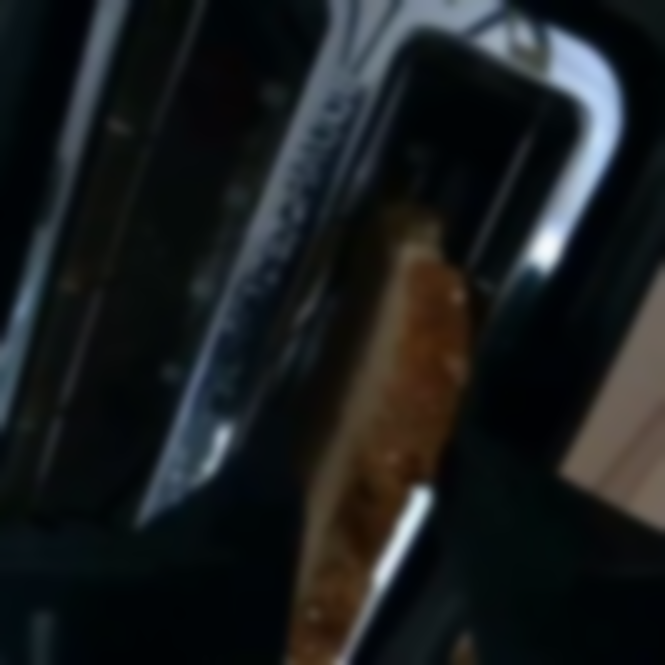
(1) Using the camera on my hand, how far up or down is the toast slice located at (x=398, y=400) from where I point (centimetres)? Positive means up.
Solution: +1.9
